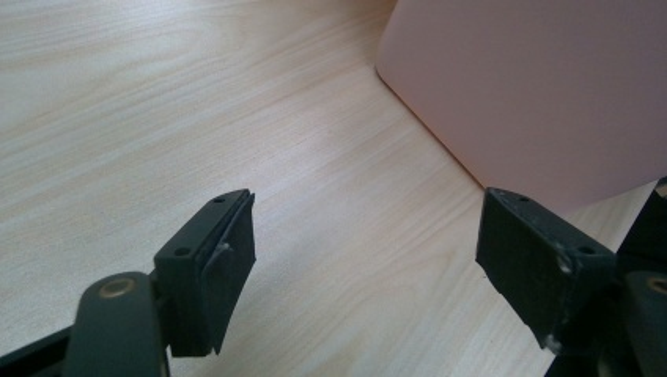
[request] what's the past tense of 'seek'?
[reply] Sought
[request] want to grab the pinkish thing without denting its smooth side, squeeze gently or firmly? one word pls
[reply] Gently
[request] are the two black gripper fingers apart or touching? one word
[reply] Apart
[request] Please compute the straight-line distance between the spot at pixel (x=258, y=362) and the box wall at (x=534, y=87). I need it in m. Format: JSON
[reply] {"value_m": 0.179}
[request] what is distance of the spot at pixel (x=140, y=236) to the camera
I need it in m. Format: JSON
[reply] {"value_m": 0.151}
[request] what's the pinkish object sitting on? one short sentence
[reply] It's sitting on a pale wood-grain surface.
